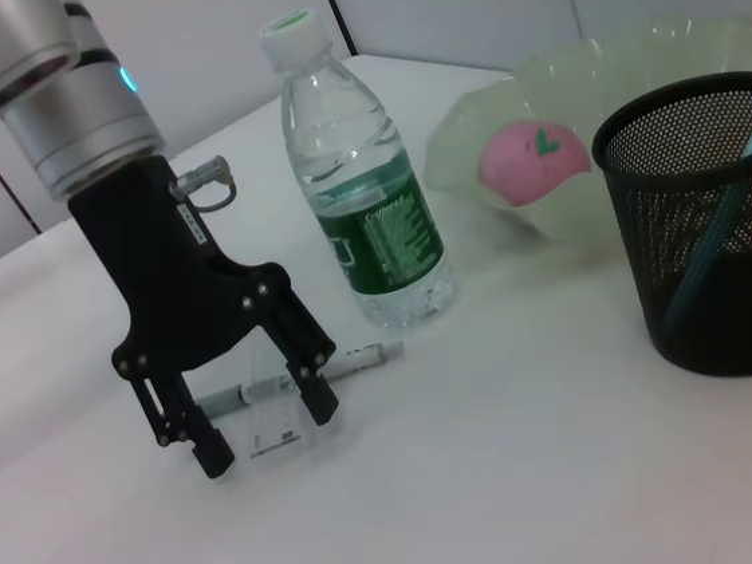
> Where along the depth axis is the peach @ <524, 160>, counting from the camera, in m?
Estimated at 0.474 meters.
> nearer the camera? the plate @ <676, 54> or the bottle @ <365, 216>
Should be the bottle.
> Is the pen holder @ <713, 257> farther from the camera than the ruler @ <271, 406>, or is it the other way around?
Probably the ruler.
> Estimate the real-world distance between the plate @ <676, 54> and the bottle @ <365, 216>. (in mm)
Around 257 millimeters, point to point.
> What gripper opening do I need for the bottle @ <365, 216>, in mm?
I'd estimate 59 millimeters.
